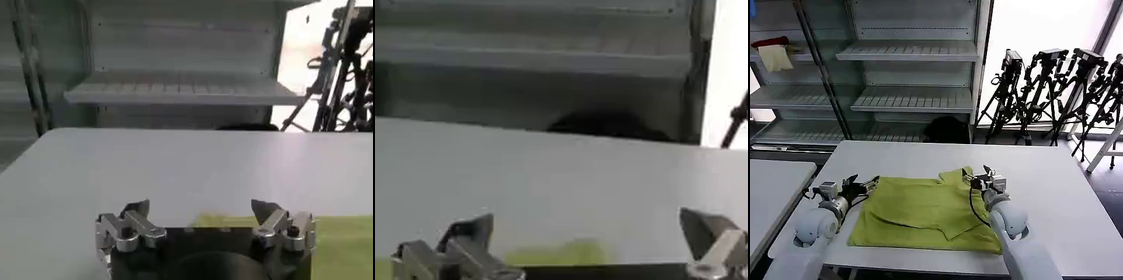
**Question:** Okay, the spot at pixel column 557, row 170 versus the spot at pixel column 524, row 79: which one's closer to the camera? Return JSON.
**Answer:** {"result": "spot at pixel column 557, row 170"}

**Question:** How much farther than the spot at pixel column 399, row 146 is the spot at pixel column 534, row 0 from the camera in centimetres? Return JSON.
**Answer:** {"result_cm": 82}

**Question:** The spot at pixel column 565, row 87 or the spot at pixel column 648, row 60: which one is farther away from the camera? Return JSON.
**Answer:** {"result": "spot at pixel column 565, row 87"}

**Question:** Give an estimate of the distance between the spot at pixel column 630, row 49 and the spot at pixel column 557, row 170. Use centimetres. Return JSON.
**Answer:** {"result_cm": 60}

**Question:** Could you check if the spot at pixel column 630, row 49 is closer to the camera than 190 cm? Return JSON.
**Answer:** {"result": true}

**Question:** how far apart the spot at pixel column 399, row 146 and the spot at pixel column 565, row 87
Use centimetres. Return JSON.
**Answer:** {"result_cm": 90}

